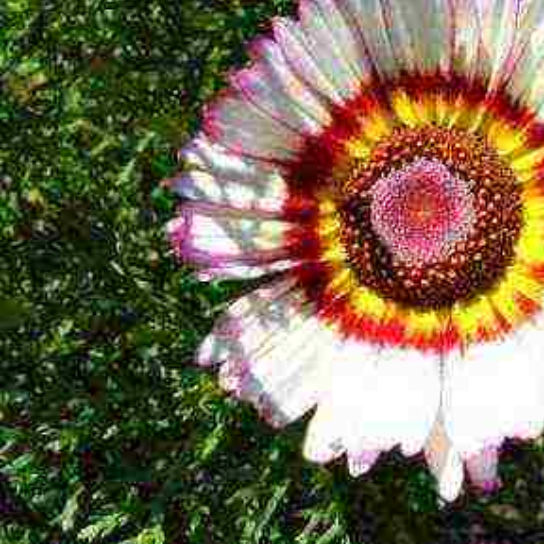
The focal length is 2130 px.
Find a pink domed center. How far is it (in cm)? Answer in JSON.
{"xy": [422, 212], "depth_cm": 25.8}
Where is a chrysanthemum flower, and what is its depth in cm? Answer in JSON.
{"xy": [435, 216], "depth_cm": 25.9}
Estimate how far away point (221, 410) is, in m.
0.272
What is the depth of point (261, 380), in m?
0.243
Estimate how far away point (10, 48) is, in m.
0.280
